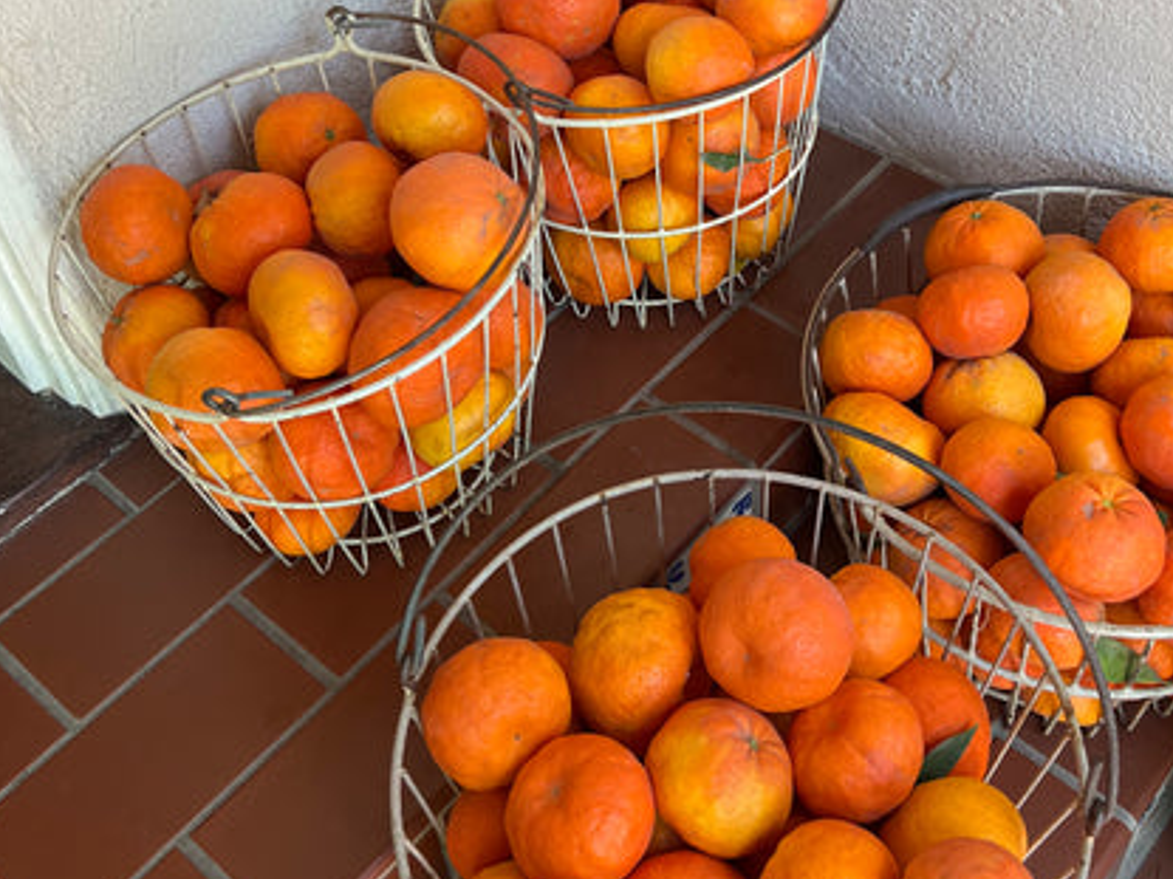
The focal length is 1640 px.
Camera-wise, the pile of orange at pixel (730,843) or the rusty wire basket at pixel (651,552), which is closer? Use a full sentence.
Of the pile of orange at pixel (730,843) and the rusty wire basket at pixel (651,552), the lower depth value goes to the pile of orange.
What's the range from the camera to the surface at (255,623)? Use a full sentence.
Measured from the camera, the surface at (255,623) is 33.3 inches away.
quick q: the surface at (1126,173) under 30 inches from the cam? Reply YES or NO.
NO.
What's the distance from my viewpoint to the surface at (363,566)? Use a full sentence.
From where the picture was taken, the surface at (363,566) is about 33.8 inches away.
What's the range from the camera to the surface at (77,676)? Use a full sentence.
From the lens, the surface at (77,676) is about 32.7 inches away.
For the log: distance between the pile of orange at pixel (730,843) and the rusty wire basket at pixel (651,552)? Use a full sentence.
The estimated distance from the rusty wire basket at pixel (651,552) to the pile of orange at pixel (730,843) is 9.2 inches.
